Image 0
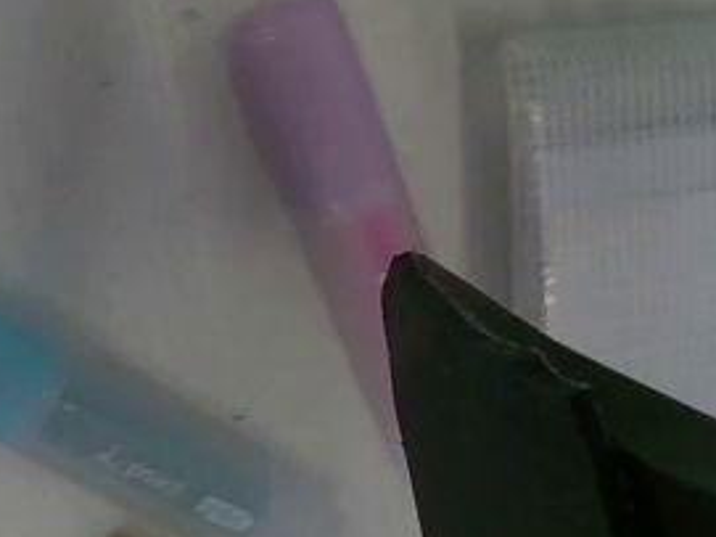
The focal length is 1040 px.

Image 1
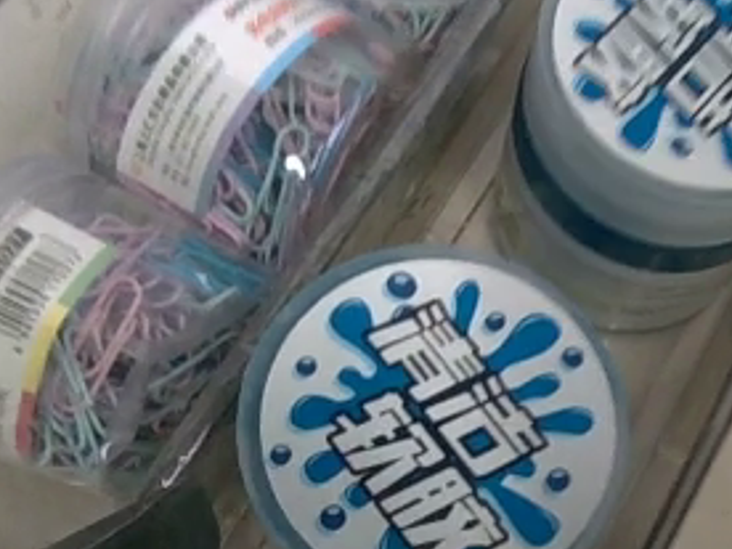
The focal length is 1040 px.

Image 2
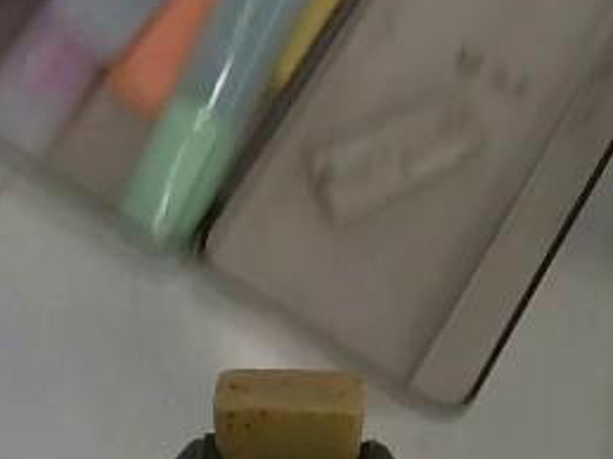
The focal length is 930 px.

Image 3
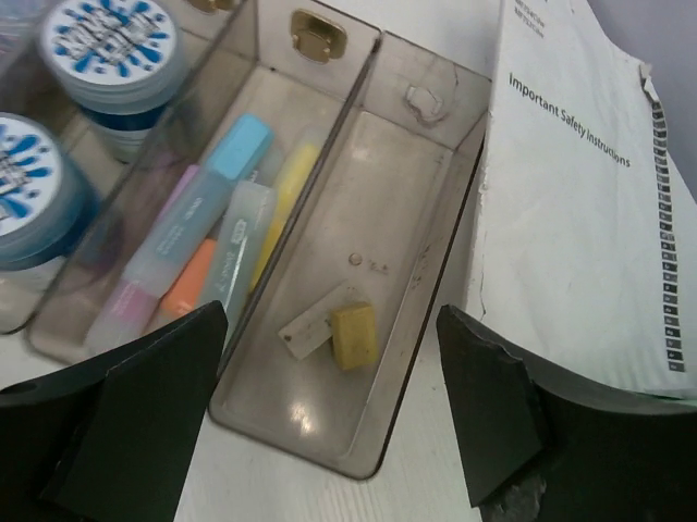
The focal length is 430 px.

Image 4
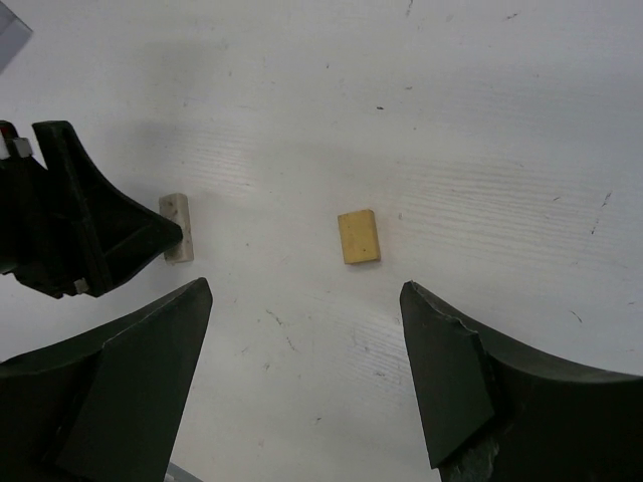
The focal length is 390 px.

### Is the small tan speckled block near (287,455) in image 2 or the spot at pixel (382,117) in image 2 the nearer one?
the small tan speckled block near (287,455) in image 2

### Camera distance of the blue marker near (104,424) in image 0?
215 mm

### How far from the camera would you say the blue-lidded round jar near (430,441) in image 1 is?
167 mm

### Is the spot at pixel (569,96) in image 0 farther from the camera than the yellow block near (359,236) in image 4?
no

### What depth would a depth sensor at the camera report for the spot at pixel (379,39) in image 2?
312 mm

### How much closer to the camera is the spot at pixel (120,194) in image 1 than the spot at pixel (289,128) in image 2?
84 mm

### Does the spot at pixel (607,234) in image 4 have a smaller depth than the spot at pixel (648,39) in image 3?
yes

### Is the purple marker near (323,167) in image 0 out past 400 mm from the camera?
no

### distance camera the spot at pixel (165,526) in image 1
134 mm

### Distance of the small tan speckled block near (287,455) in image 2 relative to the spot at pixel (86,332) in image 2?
155 mm

